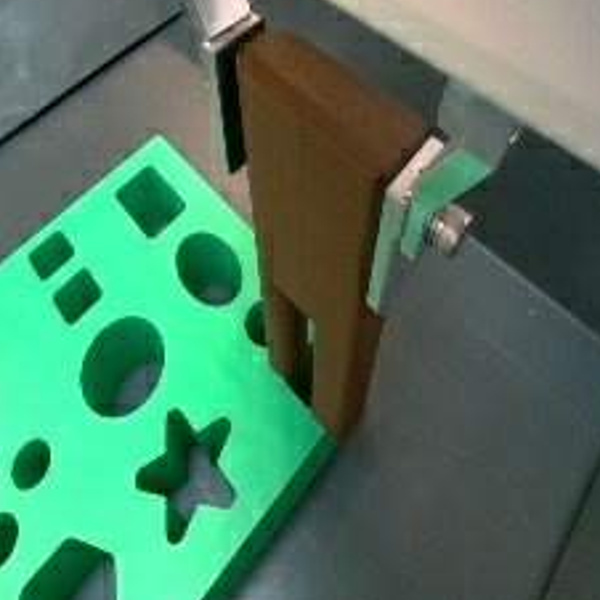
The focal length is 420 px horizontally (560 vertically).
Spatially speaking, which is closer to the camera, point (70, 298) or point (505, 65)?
point (505, 65)

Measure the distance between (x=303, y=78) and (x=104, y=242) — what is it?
22.3cm

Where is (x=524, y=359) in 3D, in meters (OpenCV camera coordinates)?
(0.163, 0.033, 0.305)

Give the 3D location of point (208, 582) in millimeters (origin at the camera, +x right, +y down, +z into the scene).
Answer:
(-45, 105, 203)

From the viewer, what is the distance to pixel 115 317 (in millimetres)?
268

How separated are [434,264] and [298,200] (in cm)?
23.1

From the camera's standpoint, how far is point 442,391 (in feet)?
0.97

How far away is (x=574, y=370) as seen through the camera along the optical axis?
0.30 meters

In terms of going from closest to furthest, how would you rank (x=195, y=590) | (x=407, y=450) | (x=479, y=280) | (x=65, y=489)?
(x=195, y=590)
(x=65, y=489)
(x=407, y=450)
(x=479, y=280)

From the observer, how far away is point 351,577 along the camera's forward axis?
0.25 meters

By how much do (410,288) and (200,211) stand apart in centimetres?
16.9

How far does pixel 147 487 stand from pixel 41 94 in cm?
36.4

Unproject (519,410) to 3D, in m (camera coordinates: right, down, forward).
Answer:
(0.151, 0.057, 0.290)

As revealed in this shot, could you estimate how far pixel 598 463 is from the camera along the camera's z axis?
0.28 metres

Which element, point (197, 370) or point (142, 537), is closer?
point (142, 537)

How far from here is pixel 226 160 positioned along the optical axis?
0.508 feet

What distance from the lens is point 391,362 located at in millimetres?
306

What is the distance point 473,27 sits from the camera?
6.7cm

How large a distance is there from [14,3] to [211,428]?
417mm

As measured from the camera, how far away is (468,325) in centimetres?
31.8

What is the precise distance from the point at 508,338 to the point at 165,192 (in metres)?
0.28

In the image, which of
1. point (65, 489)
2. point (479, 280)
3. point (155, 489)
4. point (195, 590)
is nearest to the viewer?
point (195, 590)

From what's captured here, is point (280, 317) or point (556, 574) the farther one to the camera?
point (556, 574)
